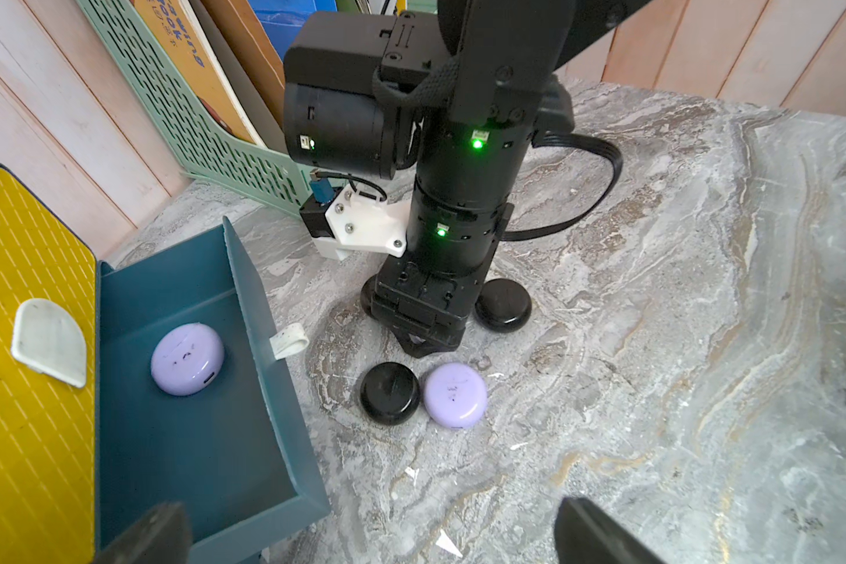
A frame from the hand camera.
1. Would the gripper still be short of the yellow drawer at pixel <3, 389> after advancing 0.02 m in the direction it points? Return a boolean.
true
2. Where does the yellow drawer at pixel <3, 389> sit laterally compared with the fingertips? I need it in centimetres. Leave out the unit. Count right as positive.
-14.0
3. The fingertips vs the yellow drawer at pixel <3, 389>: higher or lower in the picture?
lower
